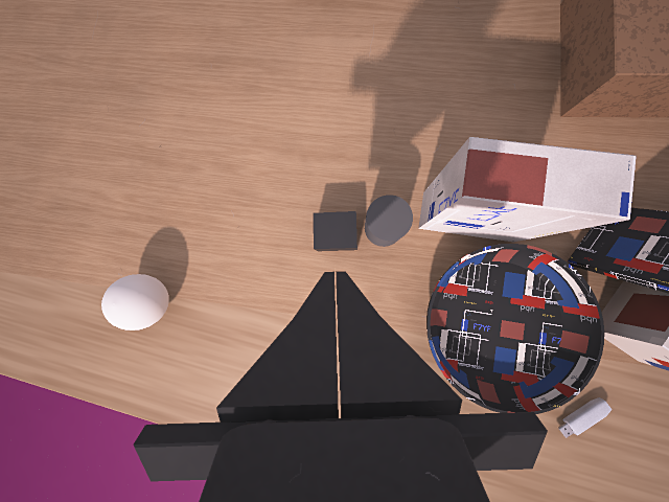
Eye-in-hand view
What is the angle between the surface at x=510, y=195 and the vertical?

Around 90 deg

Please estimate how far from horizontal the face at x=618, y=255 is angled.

Around 55 deg

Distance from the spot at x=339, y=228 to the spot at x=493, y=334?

Around 140 millimeters

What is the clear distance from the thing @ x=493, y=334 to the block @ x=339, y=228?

Around 62 millimeters

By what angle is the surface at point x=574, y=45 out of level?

Around 90 deg

